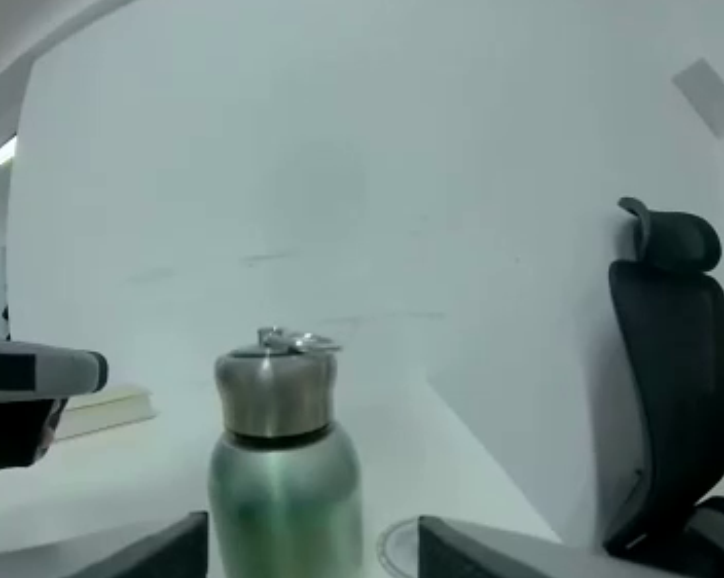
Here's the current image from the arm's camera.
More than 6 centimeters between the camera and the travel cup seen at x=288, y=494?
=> yes
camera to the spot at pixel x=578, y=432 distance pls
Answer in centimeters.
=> 66.3 centimeters
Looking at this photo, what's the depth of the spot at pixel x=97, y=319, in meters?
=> 0.701 meters
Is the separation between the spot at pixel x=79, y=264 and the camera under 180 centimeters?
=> yes
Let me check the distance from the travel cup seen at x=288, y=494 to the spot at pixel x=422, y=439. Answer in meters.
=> 0.296 meters
